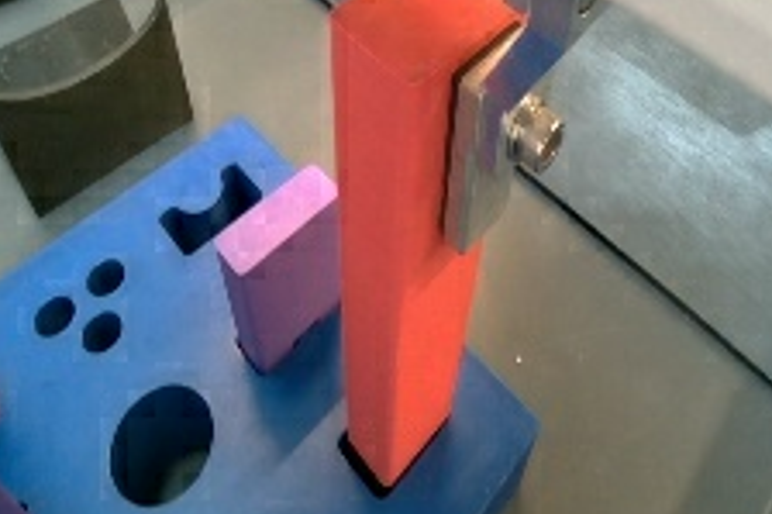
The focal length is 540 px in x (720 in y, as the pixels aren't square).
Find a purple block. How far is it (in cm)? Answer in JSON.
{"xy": [280, 260], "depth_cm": 22.2}
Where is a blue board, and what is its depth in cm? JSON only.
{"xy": [115, 363], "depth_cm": 24.7}
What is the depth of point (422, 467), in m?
0.226
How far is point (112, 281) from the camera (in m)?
0.284
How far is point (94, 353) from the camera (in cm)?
26.2
